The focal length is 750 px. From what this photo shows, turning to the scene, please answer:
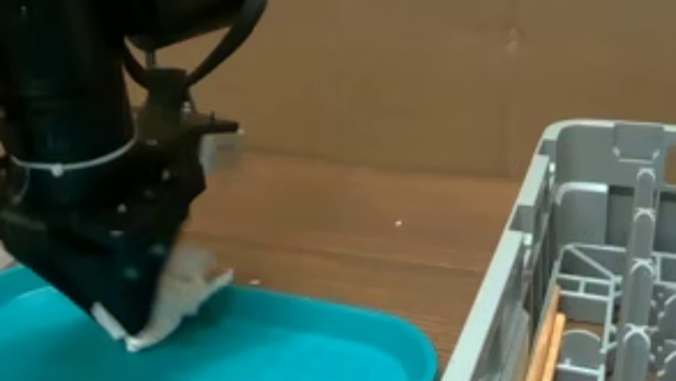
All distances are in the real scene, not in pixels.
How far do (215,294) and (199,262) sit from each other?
0.024 metres

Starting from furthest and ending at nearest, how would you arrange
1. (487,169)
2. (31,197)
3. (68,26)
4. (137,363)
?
(487,169) → (137,363) → (31,197) → (68,26)

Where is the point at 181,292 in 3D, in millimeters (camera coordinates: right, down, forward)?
(-88, 58, 431)

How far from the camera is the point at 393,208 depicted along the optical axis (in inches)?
23.30

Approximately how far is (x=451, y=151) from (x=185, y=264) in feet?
0.931

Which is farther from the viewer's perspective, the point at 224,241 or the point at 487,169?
the point at 487,169

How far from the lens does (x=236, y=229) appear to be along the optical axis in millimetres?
579

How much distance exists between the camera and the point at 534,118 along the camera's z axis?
0.601 meters

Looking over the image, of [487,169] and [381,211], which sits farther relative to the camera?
[487,169]

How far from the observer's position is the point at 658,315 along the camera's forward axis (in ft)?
1.367

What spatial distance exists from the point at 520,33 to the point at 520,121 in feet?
0.238

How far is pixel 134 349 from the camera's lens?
42.6 centimetres

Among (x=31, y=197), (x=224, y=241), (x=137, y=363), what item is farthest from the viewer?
(x=224, y=241)

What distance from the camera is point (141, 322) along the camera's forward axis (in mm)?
401

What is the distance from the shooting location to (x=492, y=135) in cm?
62.1

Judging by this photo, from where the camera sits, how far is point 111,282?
0.363 metres

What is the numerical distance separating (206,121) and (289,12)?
26.6 centimetres

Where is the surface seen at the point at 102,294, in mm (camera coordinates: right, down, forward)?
(-113, 50, 371)

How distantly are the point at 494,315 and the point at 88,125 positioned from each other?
19.0 cm

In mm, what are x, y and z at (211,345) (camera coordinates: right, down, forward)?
(-72, 89, 435)

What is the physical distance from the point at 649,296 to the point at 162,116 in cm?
27.7

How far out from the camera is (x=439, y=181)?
25.15 inches

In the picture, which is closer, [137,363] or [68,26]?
[68,26]
